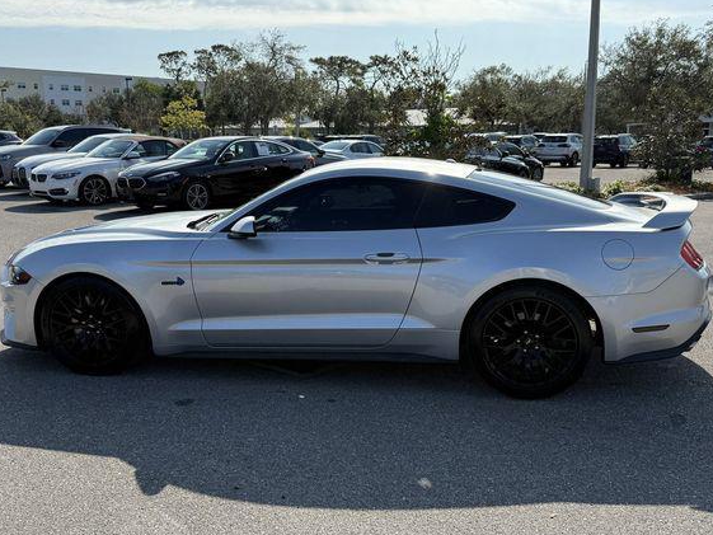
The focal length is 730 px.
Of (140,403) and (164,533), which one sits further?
(140,403)

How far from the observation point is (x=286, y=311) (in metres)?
4.88

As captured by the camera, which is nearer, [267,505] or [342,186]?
[267,505]

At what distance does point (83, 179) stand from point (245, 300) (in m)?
12.6

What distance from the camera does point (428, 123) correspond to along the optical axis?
13603 mm

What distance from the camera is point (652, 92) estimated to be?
2108 centimetres

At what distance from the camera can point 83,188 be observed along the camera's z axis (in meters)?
16.2

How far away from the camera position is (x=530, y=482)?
364 centimetres

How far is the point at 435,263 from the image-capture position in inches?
185

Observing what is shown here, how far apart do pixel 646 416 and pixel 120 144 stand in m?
15.3

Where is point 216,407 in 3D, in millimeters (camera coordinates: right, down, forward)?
(-890, 891, 4670)

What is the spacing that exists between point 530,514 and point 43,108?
83.4m

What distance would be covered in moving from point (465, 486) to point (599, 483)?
670 millimetres

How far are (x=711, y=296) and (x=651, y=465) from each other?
14.1ft

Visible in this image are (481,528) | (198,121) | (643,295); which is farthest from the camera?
(198,121)

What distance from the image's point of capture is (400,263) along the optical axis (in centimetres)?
472

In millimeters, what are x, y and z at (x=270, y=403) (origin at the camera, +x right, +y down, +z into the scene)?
(-556, 875, 4711)

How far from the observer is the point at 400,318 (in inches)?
188

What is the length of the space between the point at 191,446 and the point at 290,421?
62 centimetres

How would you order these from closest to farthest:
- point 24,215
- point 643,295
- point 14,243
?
point 643,295
point 14,243
point 24,215

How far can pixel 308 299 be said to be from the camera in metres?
4.83

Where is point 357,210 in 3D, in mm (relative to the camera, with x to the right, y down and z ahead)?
(9, -385, 4941)

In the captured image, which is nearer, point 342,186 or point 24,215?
point 342,186
